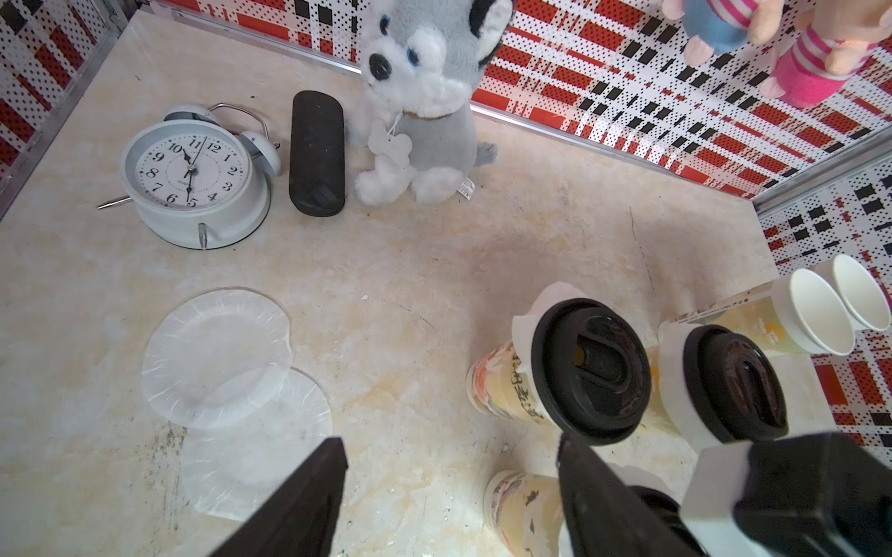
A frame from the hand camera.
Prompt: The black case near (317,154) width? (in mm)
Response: 60mm or so.

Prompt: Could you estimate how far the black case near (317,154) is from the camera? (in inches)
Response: That's 14.2in.

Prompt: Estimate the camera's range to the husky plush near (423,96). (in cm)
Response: I'd say 28.1cm.

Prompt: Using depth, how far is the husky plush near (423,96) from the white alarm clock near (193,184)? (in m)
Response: roughly 0.234m

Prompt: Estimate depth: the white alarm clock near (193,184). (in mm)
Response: About 300mm from the camera.

